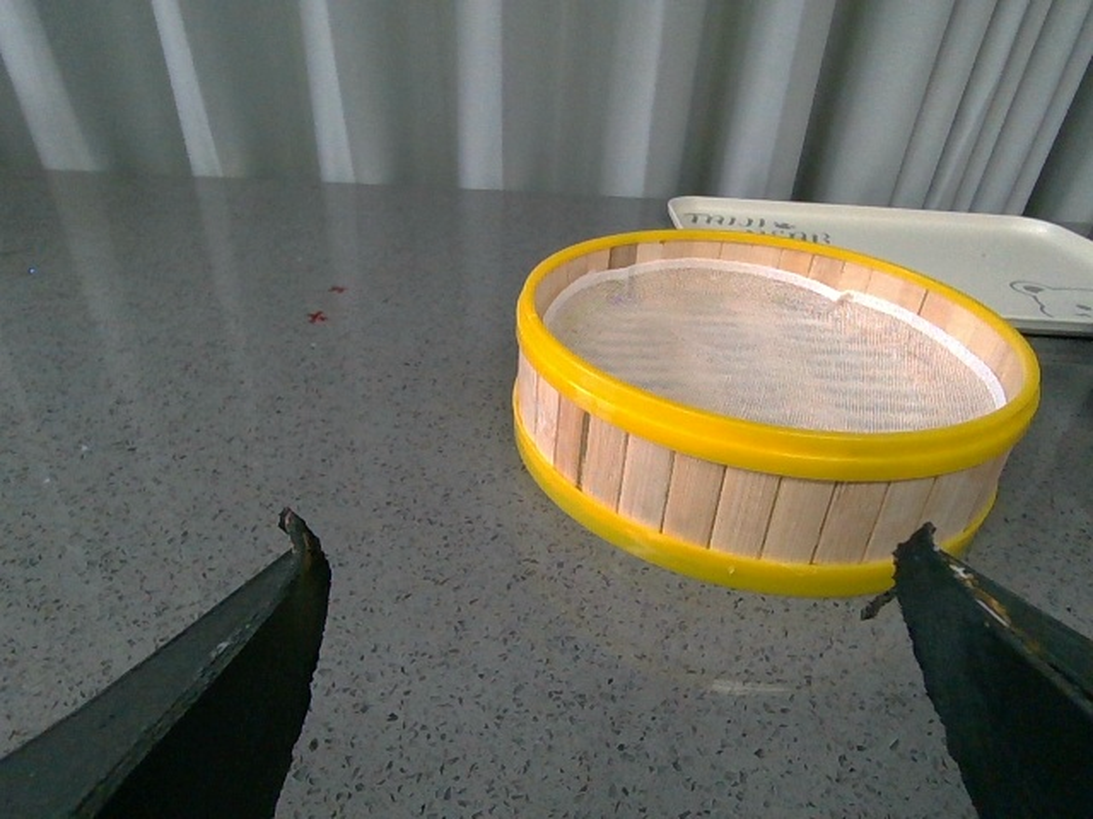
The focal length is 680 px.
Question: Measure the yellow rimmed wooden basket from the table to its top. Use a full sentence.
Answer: In this pose, the height of the yellow rimmed wooden basket is 2.5 inches.

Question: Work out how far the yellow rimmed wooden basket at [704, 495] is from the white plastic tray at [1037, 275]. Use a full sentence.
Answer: The straight-line distance between the yellow rimmed wooden basket at [704, 495] and the white plastic tray at [1037, 275] is 20.9 inches.

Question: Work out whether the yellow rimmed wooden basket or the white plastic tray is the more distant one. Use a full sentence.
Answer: Comparing how far the yellow rimmed wooden basket and the white plastic tray are from the camera, the farther is the white plastic tray.

